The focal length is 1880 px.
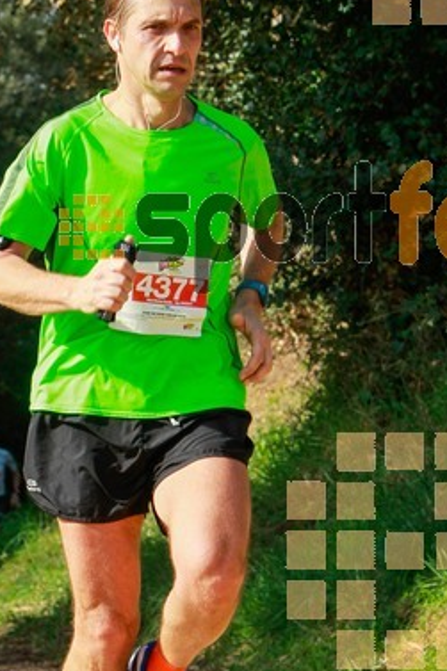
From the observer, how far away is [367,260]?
39.4ft

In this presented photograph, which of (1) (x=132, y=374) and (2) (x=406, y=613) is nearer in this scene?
(1) (x=132, y=374)

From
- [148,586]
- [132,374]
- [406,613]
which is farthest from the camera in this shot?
[148,586]

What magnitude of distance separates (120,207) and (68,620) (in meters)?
8.09

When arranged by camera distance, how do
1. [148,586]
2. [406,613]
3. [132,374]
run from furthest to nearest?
[148,586]
[406,613]
[132,374]

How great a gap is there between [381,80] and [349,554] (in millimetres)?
3411

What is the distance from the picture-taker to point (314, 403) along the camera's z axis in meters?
12.5

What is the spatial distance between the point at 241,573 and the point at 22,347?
69.6ft

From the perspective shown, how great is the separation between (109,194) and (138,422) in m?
0.58

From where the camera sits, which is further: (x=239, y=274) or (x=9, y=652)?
(x=9, y=652)

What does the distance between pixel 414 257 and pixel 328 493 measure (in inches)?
69.9

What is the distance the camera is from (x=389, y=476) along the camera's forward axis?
396 inches

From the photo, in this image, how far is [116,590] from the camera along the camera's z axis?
4855 millimetres

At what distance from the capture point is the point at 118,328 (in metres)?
4.79

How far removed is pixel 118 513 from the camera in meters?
4.79

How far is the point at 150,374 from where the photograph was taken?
15.7 feet

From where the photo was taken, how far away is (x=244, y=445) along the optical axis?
481 centimetres

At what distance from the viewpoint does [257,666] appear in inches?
377

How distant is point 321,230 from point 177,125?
285 inches

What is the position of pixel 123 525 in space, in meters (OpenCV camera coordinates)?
(-0.26, 0.49, 4.85)

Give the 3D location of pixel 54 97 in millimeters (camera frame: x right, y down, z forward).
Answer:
(-2085, -2929, 23395)

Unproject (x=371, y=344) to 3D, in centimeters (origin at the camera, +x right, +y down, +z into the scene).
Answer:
(96, 6, 1221)

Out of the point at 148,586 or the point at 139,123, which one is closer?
the point at 139,123
